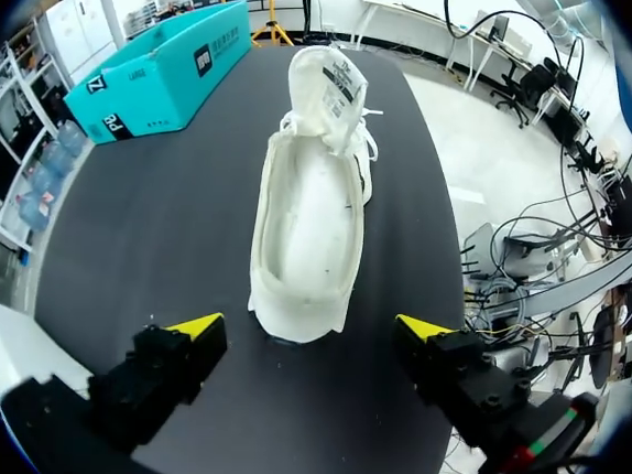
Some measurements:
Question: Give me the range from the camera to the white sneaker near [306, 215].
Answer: 190 mm

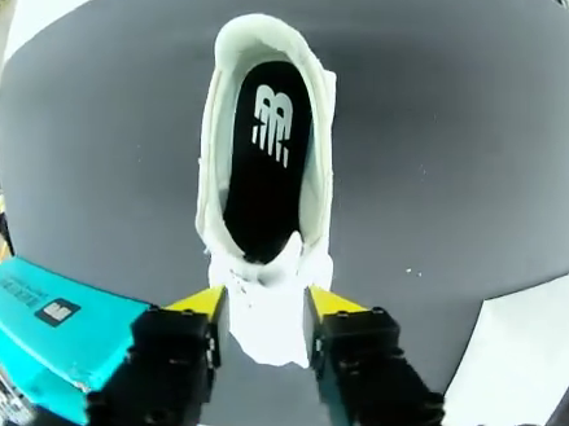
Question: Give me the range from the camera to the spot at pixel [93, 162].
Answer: 265 mm

